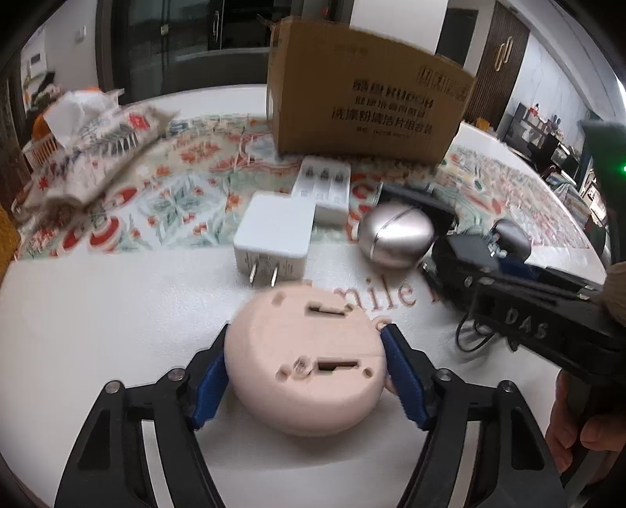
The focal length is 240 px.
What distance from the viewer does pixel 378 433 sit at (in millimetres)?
97

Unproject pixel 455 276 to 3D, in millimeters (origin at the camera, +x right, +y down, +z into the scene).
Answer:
(91, 7, 131)

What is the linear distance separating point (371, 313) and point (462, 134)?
2.147ft

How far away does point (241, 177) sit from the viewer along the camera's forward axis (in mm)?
208

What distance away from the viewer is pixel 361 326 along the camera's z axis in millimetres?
101

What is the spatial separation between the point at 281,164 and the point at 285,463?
24.3cm

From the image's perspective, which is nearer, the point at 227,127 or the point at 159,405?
the point at 159,405

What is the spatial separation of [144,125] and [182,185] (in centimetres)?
13.9

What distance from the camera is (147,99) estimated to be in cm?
43.7

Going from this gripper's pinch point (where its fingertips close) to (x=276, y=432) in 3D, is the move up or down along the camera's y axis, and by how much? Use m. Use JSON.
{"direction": "down", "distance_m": 0.045}

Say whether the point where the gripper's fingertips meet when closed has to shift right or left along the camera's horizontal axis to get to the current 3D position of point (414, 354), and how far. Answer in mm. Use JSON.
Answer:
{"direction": "right", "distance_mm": 42}

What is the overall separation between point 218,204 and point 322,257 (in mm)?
95

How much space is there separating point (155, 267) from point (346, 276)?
0.13 meters

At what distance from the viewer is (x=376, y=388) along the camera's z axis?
0.08 metres

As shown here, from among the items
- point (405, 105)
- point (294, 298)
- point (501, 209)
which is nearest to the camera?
point (294, 298)

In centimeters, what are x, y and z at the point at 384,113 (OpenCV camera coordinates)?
(7.8, -16.2, 21.0)

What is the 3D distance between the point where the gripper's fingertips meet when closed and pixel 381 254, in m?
0.06

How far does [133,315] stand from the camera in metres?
0.12

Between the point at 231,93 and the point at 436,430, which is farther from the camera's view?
the point at 231,93

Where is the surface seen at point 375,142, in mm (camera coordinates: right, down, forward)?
(74, -140, 242)

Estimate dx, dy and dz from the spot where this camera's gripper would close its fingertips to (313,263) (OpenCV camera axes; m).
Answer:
(0.002, -0.036, 0.026)

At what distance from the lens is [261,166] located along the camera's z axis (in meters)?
0.22

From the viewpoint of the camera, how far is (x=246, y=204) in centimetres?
18.5

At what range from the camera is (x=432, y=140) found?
0.25 metres

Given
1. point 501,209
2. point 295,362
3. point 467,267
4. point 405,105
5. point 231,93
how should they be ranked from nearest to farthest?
point 295,362, point 467,267, point 405,105, point 501,209, point 231,93

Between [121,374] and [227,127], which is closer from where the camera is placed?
[121,374]
